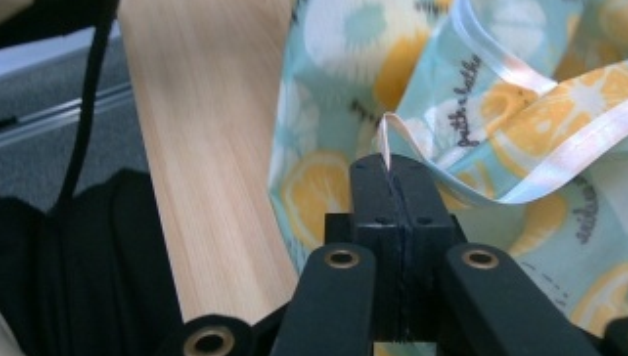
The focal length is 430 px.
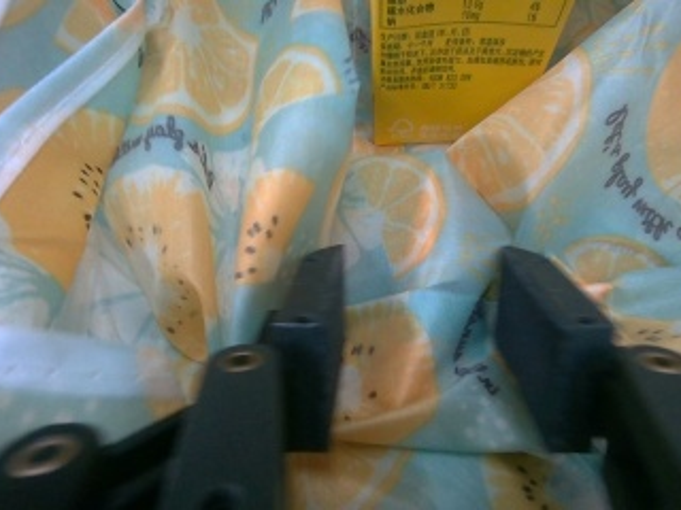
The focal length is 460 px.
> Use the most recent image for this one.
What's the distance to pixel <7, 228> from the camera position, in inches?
In camera coordinates, pixel <7, 228> has a depth of 4.6 inches.
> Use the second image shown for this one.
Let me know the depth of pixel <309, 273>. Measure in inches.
Along the camera's viewing axis, pixel <309, 273> is 3.6 inches out.
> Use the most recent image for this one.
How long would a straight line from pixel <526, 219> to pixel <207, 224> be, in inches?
Going straight from pixel <526, 219> to pixel <207, 224> covers 3.3 inches.
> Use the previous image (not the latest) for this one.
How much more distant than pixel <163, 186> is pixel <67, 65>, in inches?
Taking pixel <163, 186> as the reference, pixel <67, 65> is farther away by 45.1 inches.
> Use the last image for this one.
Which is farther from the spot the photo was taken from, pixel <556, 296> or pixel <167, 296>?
As for pixel <556, 296> and pixel <167, 296>, the farther away is pixel <167, 296>.
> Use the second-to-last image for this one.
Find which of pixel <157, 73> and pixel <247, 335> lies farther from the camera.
Comparing pixel <247, 335> and pixel <157, 73>, the more distant object is pixel <157, 73>.
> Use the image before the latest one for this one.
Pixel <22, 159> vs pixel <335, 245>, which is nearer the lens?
Of pixel <22, 159> and pixel <335, 245>, the lower depth value goes to pixel <335, 245>.
